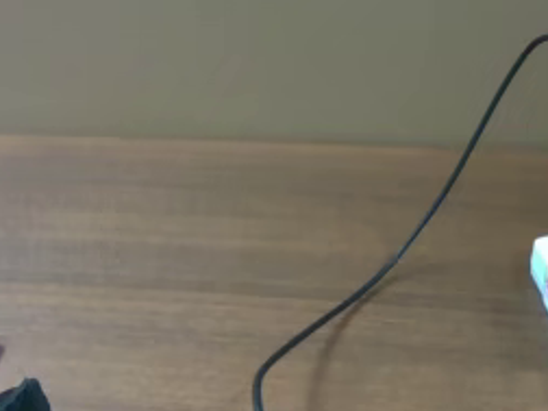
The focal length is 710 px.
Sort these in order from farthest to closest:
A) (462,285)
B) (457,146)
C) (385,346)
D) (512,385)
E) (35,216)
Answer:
(457,146) > (35,216) > (462,285) > (385,346) > (512,385)

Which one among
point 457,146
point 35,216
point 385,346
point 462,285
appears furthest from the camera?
point 457,146

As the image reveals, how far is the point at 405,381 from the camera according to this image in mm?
367

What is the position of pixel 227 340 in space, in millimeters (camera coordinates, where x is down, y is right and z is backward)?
(75, -24, -411)

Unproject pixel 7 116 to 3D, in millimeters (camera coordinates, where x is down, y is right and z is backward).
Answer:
(-86, -246, -711)

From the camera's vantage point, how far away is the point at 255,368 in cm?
38.8

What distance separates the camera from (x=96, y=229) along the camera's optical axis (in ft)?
1.759

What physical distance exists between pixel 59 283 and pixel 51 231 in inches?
2.88

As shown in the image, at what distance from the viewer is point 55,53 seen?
667 mm

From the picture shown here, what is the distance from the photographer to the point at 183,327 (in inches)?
16.72

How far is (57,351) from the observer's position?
1.364 ft

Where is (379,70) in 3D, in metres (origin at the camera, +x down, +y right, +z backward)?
(-0.118, 0.093, -0.606)

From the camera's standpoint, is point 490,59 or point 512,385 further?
point 490,59

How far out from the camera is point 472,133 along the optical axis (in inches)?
24.23

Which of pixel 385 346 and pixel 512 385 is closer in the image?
pixel 512 385

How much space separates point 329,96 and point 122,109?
19.4 centimetres

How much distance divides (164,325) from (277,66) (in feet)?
0.926

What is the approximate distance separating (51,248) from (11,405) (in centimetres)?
43.8

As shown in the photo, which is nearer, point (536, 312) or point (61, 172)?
point (536, 312)

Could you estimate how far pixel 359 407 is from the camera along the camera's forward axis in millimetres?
353

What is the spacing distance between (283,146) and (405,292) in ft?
0.809

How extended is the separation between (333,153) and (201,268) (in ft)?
0.641

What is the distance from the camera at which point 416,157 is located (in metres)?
0.608
